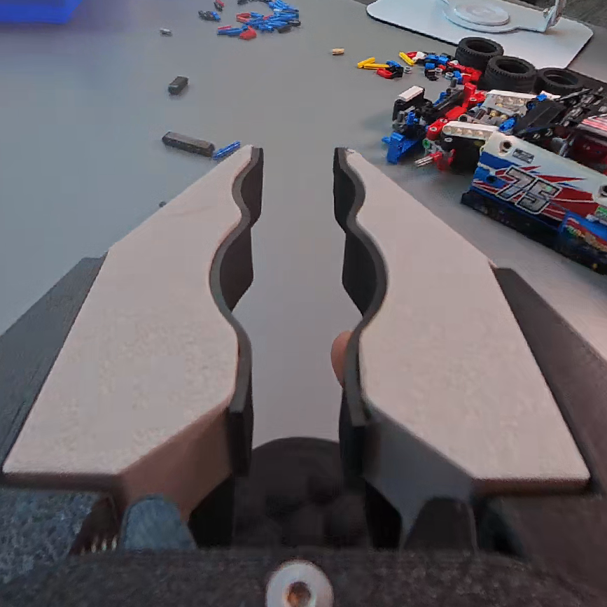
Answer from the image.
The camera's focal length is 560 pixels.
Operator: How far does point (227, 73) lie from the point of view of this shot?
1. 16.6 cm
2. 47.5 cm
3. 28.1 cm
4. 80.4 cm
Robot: 2. 47.5 cm
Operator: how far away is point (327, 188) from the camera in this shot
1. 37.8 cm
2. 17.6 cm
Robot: 1. 37.8 cm
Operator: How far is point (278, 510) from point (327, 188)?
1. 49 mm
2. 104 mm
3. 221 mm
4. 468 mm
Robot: 3. 221 mm
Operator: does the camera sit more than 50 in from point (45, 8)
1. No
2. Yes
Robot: 1. No
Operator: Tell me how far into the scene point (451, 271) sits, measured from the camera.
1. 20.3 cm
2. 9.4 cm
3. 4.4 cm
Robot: 2. 9.4 cm
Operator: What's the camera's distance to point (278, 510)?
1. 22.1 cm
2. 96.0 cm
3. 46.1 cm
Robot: 1. 22.1 cm
